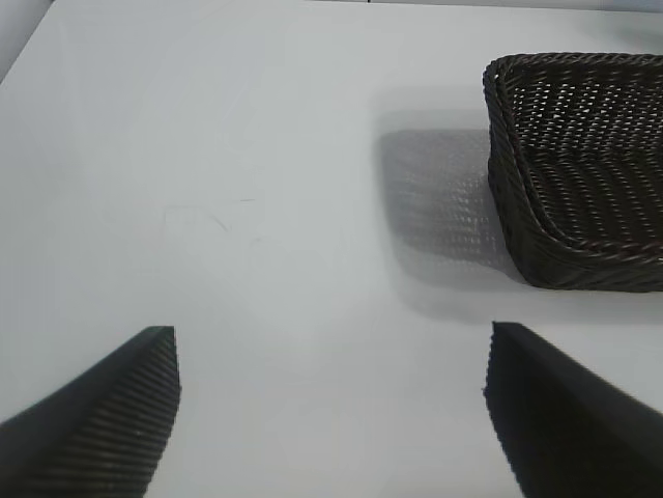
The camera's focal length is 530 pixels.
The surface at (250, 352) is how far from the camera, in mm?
Somewhere near 369 millimeters.

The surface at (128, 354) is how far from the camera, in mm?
Somewhere near 101 millimeters.

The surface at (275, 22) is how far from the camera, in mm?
Somewhere near 614 millimeters.

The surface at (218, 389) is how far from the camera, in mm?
Somewhere near 352 millimeters.

